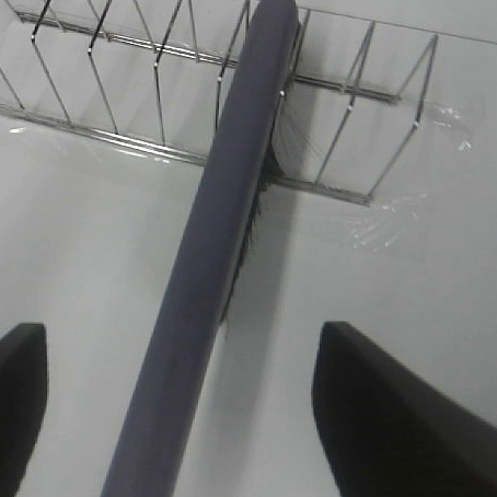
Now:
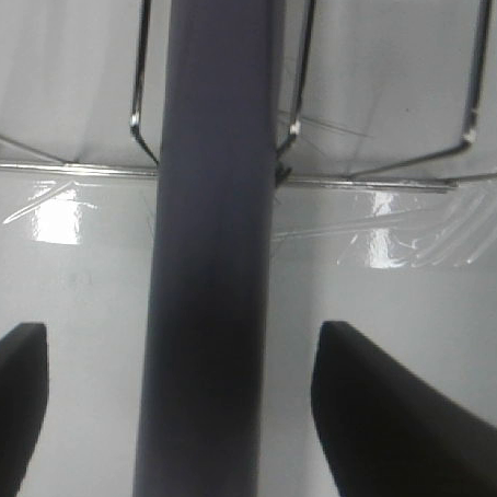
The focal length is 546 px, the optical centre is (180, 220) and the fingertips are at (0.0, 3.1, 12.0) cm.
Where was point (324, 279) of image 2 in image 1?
[294, 244]
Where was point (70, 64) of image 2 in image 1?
[176, 99]
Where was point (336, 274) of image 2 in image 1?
[302, 243]
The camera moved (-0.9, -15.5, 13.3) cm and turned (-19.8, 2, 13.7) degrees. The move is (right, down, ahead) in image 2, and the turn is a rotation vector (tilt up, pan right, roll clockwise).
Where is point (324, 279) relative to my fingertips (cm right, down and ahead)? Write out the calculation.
Same point in image 1: (294, 244)
Lens distortion: small
Corrected for the turn = (294, 244) rotated by (19.8, -2, -13.7) degrees = (259, 25)
Parallax in y = 25 − 279 = -254 px
Pixels from centre = 25 − 220 = -195 px
Depth = (focal length × move down − pixels from centre × move ahead) ÷ parallax = (546 × (-15.5) − (-195) × 13.3) ÷ (-254) = (-8463 − (-2593.5)) ÷ (-254) = -5869.5 ÷ (-254) = 23.1 cm
Right of the camera = (x − centre x) × depth ÷ focal length = (324 − 180) × 23.1 ÷ 546 = 6.1 cm
Down from the camera = (y − centre y) × depth ÷ focal length = (279 − 220) × 23.1 ÷ 546 = 2.5 cm
Offset = (right, down, depth) − fingertips = (6.1, 2.5, 23.1) − (0.0, 3.1, 12.0) = (6.1, -0.6, 11.1) cm
Is that point where the fingertips would close? no
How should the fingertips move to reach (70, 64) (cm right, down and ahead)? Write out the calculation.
Same point in image 1: (176, 99)
Lens distortion: small
Corrected for the turn = (176, 99) rotated by (19.8, -2, -13.7) degrees = (97, -116)
Parallax in y = -116 − 64 = -180 px
Pixels from centre = -116 − 220 = -336 px
Depth = (focal length × move down − pixels from centre × move ahead) ÷ parallax = (546 × (-15.5) − (-336) × 13.3) ÷ (-180) = (-8463 − (-4468.8)) ÷ (-180) = -3994.2 ÷ (-180) = 22.2 cm
Right of the camera = (x − centre x) × depth ÷ focal length = (70 − 180) × 22.2 ÷ 546 = -4.5 cm
Down from the camera = (y − centre y) × depth ÷ focal length = (64 − 220) × 22.2 ÷ 546 = -6.3 cm
Offset = (right, down, depth) − fingertips = (-4.5, -6.3, 22.2) − (0.0, 3.1, 12.0) = (-4.5, -9.4, 10.2) cm
Is that point where the fingertips would close? no
